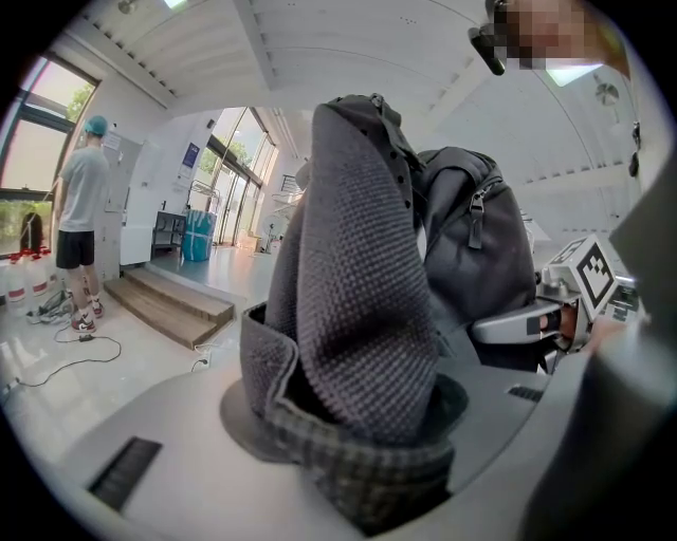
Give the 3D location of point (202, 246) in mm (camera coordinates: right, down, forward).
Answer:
(-2556, -408, 2395)

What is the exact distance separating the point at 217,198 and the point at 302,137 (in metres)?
4.265

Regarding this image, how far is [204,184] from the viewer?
2811mm

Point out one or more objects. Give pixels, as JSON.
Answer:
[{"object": "grey padded shoulder strap", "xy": [360, 284]}, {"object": "person", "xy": [79, 210]}]

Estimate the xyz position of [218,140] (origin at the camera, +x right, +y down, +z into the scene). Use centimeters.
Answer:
(-311.2, -328.5, 277.8)

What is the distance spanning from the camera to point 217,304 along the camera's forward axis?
57.73 inches

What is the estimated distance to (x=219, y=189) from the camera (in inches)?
146.25

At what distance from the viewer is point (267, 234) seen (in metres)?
5.810

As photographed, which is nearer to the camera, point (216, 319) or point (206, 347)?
point (206, 347)

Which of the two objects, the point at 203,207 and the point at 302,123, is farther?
the point at 302,123

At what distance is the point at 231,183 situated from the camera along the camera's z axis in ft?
13.507

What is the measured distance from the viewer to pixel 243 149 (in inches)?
159.29

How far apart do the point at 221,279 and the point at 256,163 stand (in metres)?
5.355

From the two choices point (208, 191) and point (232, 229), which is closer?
point (208, 191)

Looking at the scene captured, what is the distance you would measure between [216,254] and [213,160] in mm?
2562

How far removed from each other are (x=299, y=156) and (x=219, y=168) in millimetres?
4642

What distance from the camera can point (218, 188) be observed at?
366.2cm

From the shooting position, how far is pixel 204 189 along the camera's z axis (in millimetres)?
2897
